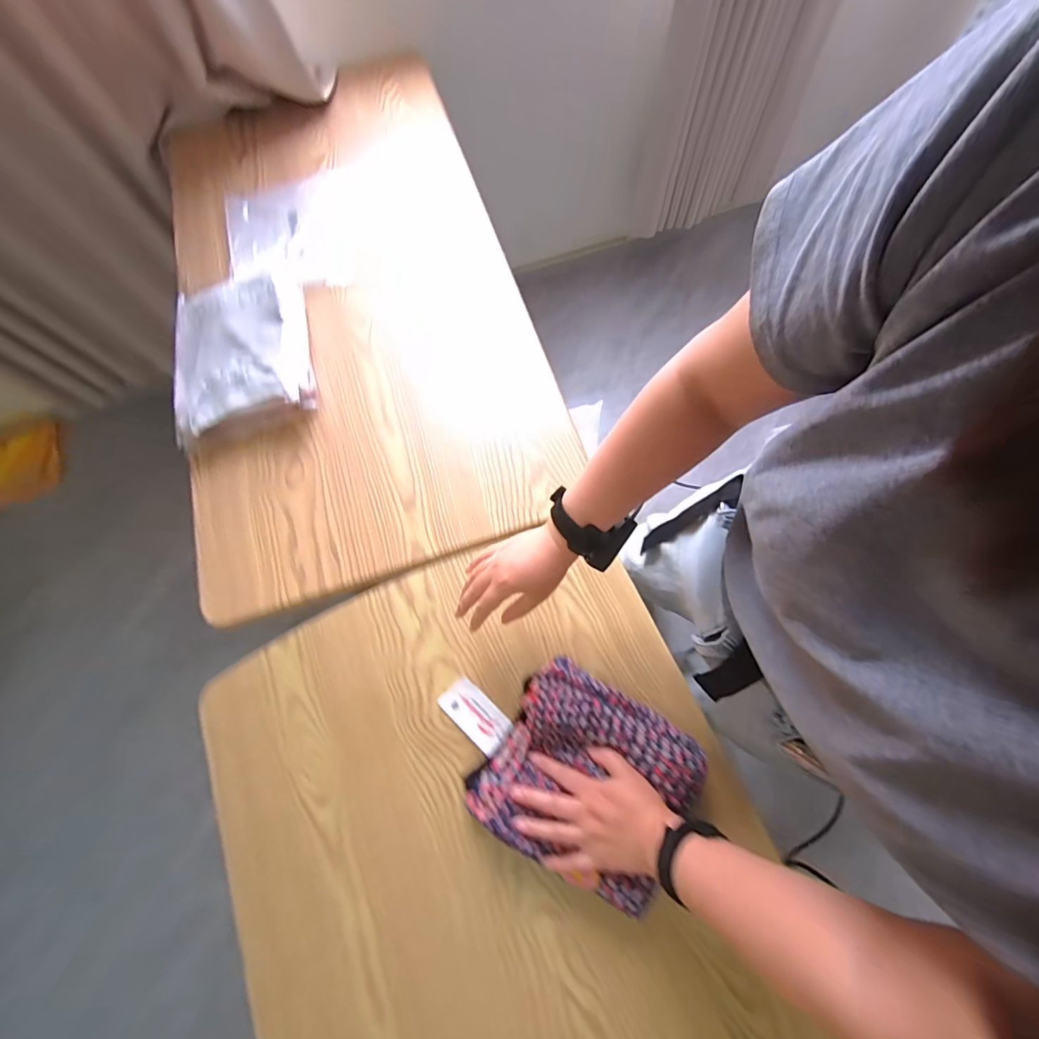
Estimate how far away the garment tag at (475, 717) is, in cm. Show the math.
Endpoints: (449, 687), (502, 742)
Actual size: about 9.6 cm
Size in the image = sqrt((502 - 449)^2 + (742 - 687)^2) = 76 px
Focal length: about 450 px
Distance = focal length * actual size / size in the image = 450 * 9.6 / 76 = 56.8 cm
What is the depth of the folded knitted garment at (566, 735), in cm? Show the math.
Endpoints: (465, 776), (656, 891)
Actual size: about 24.8 cm
Size in the image = sqrt((656 - 465)^2 + (891 - 776)^2) = 223 px
Distance = focal length * actual size / size in the image = 450 * 24.8 / 223 = 50.0 cm
